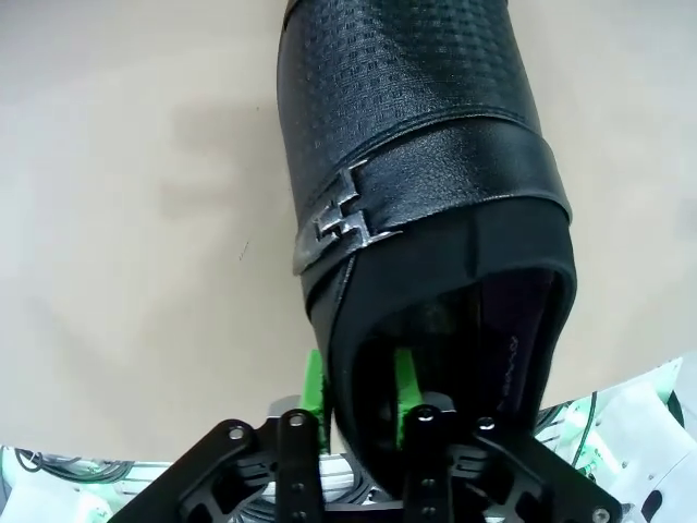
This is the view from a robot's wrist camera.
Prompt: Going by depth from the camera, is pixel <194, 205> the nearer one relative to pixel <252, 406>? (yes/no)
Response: Yes.

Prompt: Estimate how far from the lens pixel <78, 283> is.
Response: 169 millimeters.

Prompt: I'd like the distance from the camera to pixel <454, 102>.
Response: 95 millimeters.

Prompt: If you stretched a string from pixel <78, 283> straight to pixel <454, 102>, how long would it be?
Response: 188 millimeters.

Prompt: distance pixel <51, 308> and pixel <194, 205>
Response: 106 millimeters.

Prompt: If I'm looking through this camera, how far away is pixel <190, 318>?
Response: 181 millimeters.

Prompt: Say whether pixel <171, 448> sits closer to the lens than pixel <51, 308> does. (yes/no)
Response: No.

